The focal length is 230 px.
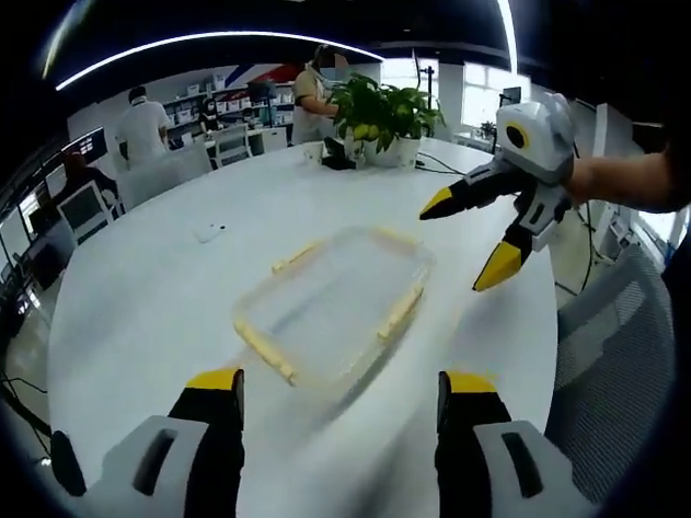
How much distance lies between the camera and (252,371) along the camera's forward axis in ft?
0.613

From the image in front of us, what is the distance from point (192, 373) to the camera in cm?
17.5

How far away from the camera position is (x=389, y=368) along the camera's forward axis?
19.4 centimetres

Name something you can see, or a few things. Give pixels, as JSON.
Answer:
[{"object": "white table", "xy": [138, 312]}]

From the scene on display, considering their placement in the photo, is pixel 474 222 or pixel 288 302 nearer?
pixel 288 302

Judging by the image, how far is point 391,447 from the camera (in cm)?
13.4

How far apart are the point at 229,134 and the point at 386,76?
15.081 ft

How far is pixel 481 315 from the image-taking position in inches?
9.40

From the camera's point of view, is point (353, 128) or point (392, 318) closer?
point (392, 318)

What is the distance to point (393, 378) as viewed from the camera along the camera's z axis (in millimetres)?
185

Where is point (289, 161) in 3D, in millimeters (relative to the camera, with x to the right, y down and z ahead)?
(-214, -378, 824)

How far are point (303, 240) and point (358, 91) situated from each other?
568mm

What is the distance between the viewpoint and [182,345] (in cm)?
20.0

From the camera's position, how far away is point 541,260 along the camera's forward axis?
33.0cm

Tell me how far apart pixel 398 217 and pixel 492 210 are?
0.277 metres

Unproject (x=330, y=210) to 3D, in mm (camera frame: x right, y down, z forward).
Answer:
(-30, -96, 455)

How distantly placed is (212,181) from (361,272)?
70.4 centimetres

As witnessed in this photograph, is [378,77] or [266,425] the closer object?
[266,425]
